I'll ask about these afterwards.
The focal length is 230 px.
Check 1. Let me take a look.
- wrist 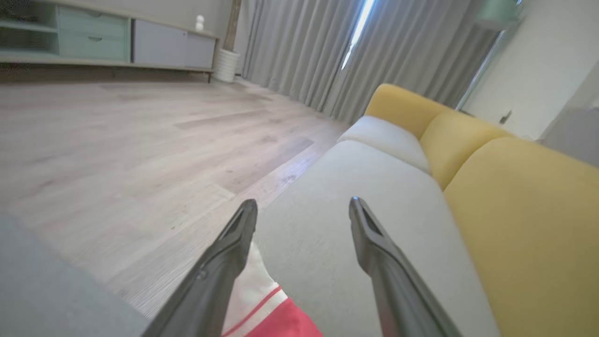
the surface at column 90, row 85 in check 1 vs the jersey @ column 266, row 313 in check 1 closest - the jersey @ column 266, row 313 in check 1
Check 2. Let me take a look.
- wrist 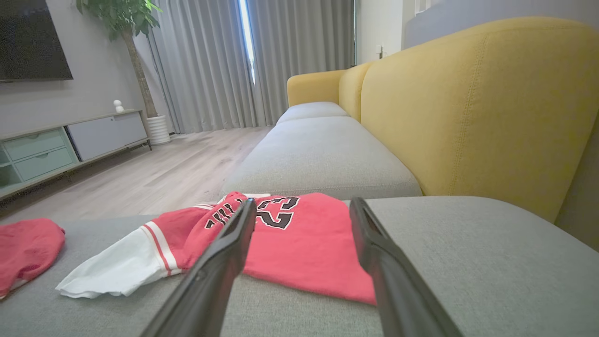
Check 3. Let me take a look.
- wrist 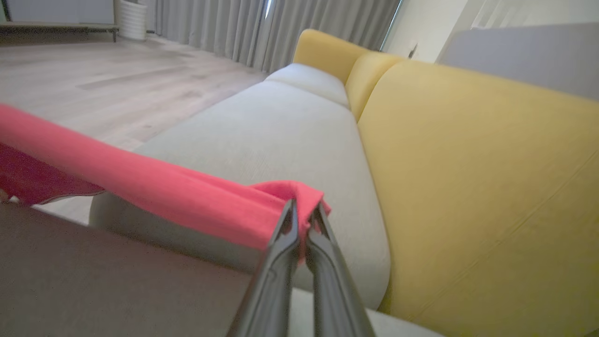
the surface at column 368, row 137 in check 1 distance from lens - 4.4 ft
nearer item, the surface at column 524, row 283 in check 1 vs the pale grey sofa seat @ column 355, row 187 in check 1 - the surface at column 524, row 283 in check 1
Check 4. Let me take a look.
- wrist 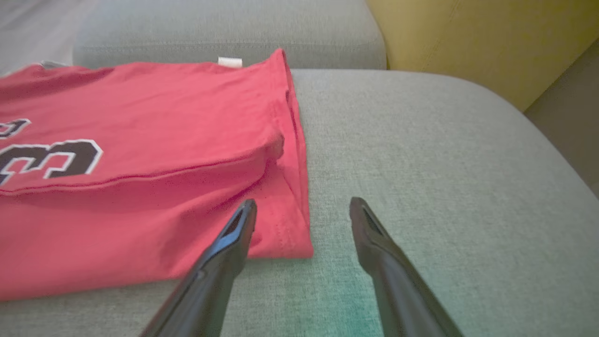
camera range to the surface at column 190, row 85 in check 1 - 7.5 ft
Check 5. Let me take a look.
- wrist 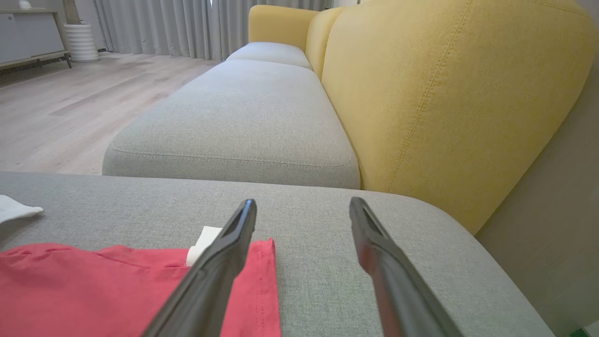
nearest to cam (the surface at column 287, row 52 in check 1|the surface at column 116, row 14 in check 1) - the surface at column 116, row 14 in check 1
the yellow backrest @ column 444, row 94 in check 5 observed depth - 1.2 ft
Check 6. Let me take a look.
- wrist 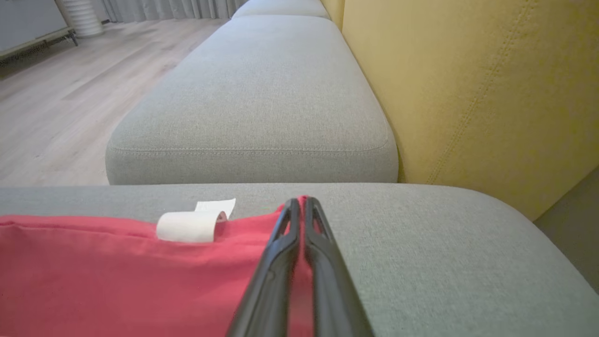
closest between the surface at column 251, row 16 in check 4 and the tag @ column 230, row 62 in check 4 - the tag @ column 230, row 62 in check 4
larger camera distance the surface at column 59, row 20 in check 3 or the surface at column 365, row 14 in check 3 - the surface at column 365, row 14 in check 3
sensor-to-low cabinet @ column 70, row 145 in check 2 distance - 6.0 ft
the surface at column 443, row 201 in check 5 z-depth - 1.6 ft
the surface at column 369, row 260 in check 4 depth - 0.3 ft
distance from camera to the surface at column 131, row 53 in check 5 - 9.8 ft
